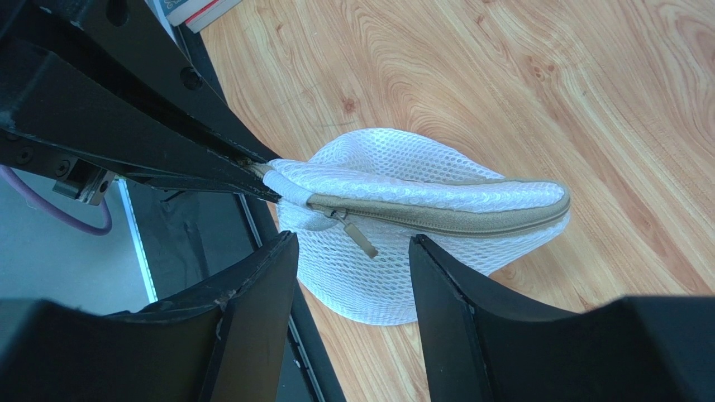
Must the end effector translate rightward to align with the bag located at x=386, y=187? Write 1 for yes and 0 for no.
1
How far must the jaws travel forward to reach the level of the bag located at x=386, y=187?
16 mm
